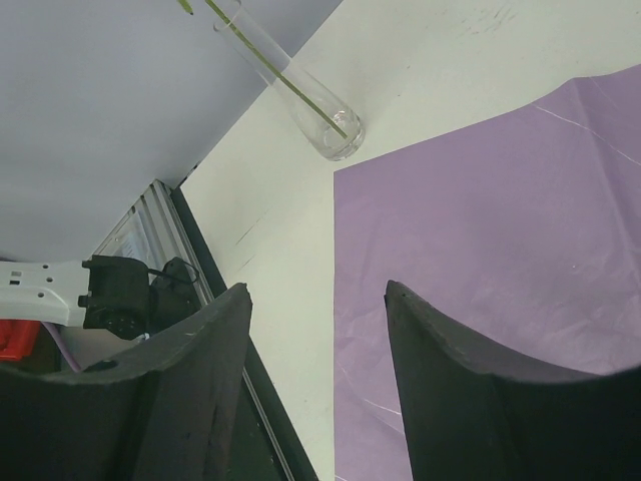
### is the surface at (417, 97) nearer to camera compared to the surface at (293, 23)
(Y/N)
Y.

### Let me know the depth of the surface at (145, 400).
61 mm.

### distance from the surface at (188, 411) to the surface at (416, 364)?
58 mm.

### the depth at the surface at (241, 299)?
130 mm.

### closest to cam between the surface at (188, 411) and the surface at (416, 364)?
The surface at (188, 411).

